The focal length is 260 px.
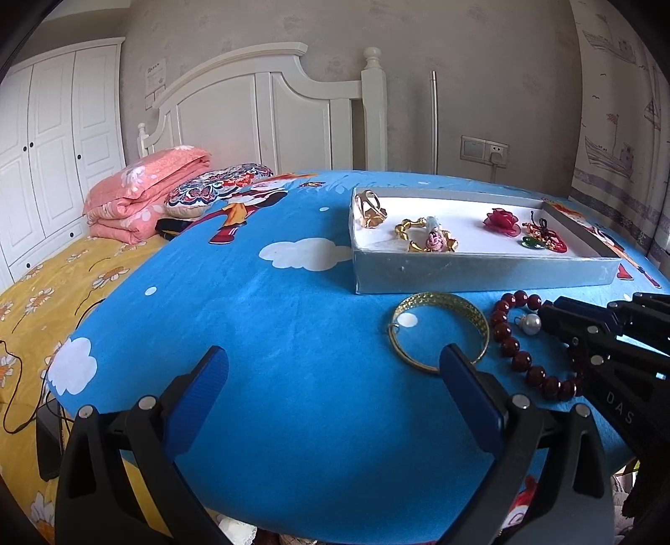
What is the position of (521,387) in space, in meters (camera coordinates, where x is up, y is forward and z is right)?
(-0.058, 0.100, 0.098)

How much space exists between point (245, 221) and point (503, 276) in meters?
0.297

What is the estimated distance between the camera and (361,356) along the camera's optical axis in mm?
133

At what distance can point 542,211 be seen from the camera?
0.927 ft

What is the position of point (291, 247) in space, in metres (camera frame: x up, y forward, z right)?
(0.027, 0.243, -0.041)

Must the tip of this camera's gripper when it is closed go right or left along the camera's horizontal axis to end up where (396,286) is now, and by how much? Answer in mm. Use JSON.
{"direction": "right", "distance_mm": 42}

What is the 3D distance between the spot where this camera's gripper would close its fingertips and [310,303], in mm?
48

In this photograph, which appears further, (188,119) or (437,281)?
(188,119)

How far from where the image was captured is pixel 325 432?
3.82 inches

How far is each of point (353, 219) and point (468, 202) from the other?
0.188 m

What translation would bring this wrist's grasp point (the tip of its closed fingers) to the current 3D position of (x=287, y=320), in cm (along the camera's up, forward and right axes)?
(0.7, 2.9, -2.9)

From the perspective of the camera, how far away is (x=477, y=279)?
164mm

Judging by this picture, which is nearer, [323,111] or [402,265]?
[402,265]

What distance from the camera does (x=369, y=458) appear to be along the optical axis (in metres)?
0.085

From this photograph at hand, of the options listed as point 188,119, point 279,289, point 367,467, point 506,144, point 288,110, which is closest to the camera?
point 367,467

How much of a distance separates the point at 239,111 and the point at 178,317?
1084 mm

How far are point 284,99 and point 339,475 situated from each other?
107.5 cm

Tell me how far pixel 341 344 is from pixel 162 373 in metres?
0.109

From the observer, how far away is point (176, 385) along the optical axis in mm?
75

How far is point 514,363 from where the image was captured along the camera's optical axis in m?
0.108

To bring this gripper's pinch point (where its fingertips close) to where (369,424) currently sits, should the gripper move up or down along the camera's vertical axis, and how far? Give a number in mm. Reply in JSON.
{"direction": "down", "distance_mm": 30}

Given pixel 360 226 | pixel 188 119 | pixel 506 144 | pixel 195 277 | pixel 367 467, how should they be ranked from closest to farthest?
1. pixel 367 467
2. pixel 195 277
3. pixel 360 226
4. pixel 506 144
5. pixel 188 119

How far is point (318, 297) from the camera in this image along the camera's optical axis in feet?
0.582

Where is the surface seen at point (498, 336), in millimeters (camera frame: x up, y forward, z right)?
(-35, 125, 96)

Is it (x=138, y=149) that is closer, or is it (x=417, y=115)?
(x=417, y=115)

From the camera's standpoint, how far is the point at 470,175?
2.541 feet

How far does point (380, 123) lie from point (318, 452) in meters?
0.890
